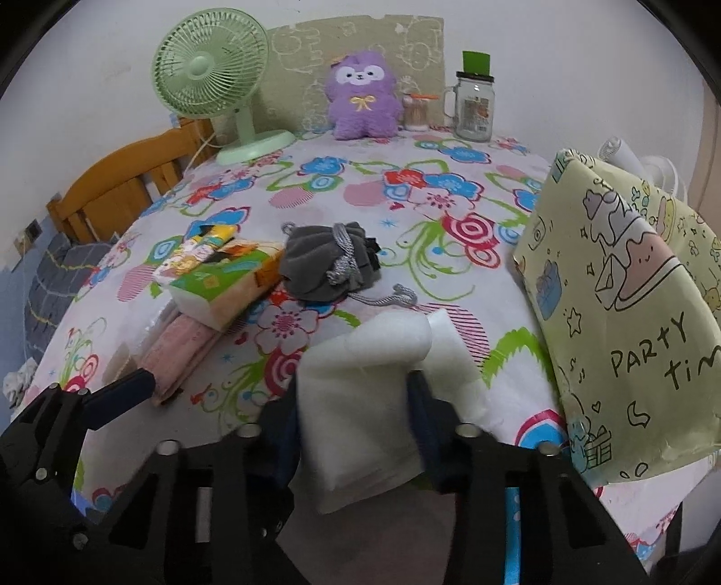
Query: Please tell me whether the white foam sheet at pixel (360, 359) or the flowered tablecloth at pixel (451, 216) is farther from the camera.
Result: The flowered tablecloth.
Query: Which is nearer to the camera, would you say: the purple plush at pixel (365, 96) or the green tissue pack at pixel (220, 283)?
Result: The green tissue pack.
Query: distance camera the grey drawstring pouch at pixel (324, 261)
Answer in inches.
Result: About 6.2 in.
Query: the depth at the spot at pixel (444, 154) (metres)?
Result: About 0.365 m.
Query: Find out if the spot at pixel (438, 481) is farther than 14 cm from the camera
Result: Nope.
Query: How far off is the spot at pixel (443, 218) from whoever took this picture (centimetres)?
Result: About 23.5 cm.
